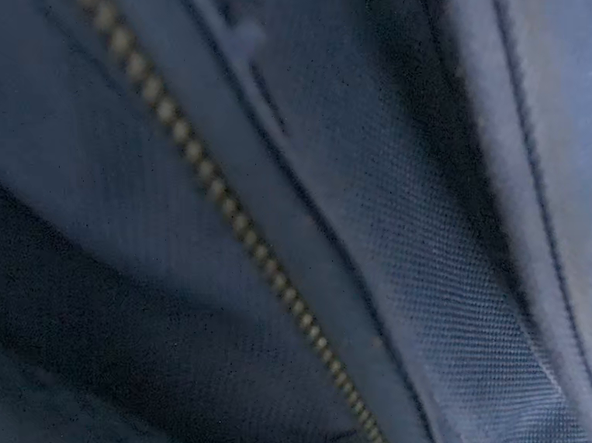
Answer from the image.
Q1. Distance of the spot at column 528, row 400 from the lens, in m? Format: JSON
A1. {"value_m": 0.086}

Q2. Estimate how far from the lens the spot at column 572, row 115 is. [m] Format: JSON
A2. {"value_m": 0.060}

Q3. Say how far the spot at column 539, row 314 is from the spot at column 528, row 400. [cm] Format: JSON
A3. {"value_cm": 2.1}

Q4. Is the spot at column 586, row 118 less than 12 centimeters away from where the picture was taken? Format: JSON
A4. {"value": true}

